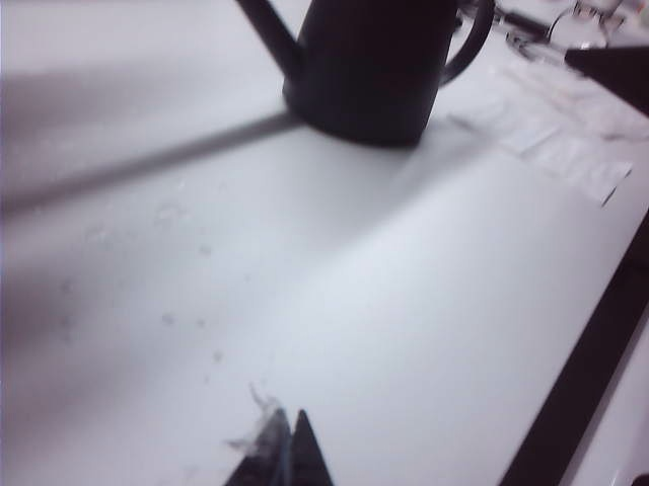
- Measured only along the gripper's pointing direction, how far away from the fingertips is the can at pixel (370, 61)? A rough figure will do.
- 33 centimetres.
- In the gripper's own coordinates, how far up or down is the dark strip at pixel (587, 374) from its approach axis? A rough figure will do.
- 12 centimetres down.
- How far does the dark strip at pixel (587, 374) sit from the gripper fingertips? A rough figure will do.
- 25 centimetres.
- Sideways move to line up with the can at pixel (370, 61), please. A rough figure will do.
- 4 centimetres to the right.
